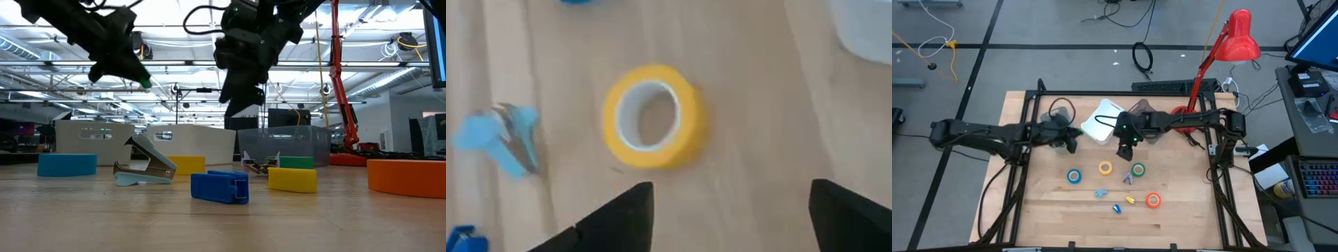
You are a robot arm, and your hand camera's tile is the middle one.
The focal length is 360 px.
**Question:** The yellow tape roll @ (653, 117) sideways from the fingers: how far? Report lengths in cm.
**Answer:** 3.9 cm to the left.

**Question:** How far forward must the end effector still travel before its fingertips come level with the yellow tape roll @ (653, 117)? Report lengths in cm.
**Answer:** 12.7 cm.

